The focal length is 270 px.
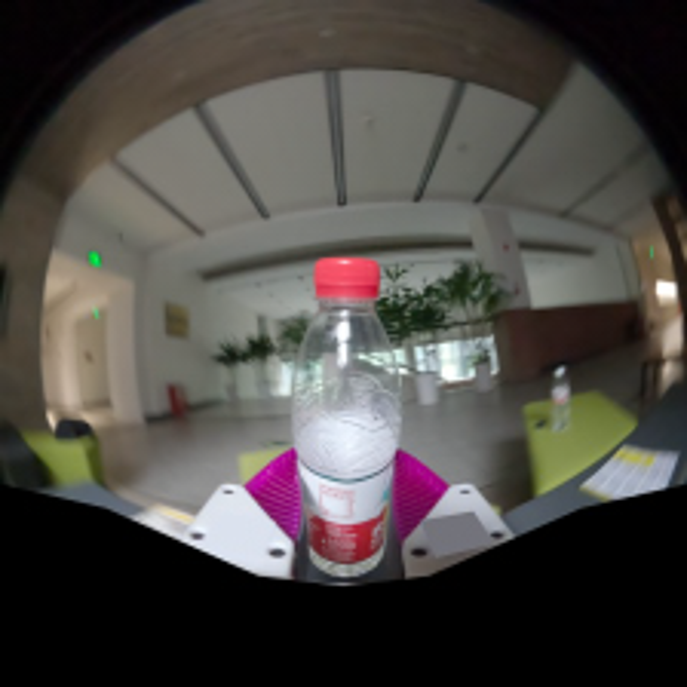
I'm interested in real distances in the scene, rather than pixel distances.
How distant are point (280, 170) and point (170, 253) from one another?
2.84m

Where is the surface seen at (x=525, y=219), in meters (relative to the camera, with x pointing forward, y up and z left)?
(4.057, 2.509, -3.702)

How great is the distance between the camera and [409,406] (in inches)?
147.09

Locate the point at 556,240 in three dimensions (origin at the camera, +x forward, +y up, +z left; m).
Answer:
(4.899, 2.667, -5.569)

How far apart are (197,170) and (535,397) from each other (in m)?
4.76

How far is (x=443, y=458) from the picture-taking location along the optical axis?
159.8 cm

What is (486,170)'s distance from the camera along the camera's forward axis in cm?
279.7

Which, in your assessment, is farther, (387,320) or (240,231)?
(240,231)

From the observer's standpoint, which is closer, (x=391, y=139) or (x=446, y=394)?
(x=391, y=139)

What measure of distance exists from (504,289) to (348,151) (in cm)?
286.1

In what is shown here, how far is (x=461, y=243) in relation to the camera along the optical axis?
536.2cm

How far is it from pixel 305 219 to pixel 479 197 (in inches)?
116.03

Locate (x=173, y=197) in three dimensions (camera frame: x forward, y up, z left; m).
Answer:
(2.639, 1.945, 2.294)

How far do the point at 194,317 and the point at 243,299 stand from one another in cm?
247.5

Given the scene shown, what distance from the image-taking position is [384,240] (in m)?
5.31

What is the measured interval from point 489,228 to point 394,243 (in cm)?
225.9

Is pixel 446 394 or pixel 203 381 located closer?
pixel 446 394

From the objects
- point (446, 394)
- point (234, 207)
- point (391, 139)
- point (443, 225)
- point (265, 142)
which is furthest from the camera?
point (443, 225)

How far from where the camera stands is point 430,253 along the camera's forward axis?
221.84 inches

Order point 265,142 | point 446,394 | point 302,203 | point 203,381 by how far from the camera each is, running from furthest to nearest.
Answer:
point 203,381 > point 446,394 > point 302,203 > point 265,142

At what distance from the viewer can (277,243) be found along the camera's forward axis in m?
4.78

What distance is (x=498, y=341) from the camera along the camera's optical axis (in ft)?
13.03

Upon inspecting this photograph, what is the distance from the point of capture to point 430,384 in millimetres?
3622
